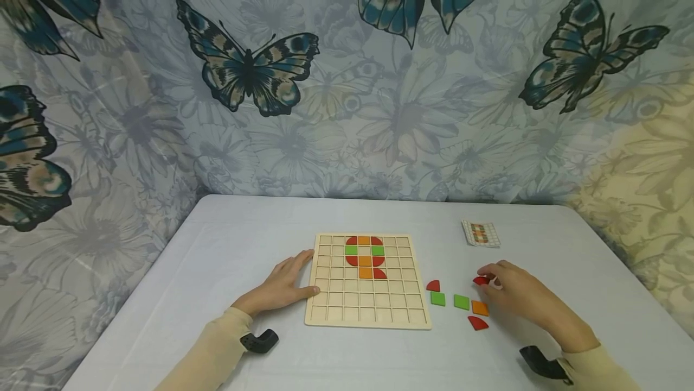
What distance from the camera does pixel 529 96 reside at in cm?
47.8

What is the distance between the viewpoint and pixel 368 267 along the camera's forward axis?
0.532 metres

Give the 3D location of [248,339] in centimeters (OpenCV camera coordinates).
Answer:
(-14.2, 25.1, 39.7)

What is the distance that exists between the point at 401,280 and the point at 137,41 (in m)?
0.703

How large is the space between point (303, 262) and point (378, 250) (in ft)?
0.547

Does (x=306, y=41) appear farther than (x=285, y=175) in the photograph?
No

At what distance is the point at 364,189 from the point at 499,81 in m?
0.401

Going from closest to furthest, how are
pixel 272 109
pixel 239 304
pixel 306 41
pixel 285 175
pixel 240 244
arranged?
pixel 239 304, pixel 306 41, pixel 272 109, pixel 240 244, pixel 285 175

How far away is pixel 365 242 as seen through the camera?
583 mm

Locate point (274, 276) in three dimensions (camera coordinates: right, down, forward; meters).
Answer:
(-0.124, 0.176, 0.493)

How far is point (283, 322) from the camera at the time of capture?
1.469 ft

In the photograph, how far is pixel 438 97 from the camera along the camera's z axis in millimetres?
493

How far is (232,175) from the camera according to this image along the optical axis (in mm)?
673

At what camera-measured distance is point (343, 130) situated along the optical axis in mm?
584

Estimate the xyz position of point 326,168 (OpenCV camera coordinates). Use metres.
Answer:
(-0.033, -0.077, 0.657)

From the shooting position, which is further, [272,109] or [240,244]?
[240,244]

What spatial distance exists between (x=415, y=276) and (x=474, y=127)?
35.7 cm

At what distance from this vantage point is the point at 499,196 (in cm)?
70.7

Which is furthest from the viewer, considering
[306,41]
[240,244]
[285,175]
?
[285,175]

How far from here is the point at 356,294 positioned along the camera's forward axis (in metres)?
0.490

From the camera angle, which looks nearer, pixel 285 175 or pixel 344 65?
pixel 344 65

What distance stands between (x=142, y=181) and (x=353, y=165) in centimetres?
47.0

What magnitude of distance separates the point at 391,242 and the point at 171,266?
48.2 cm
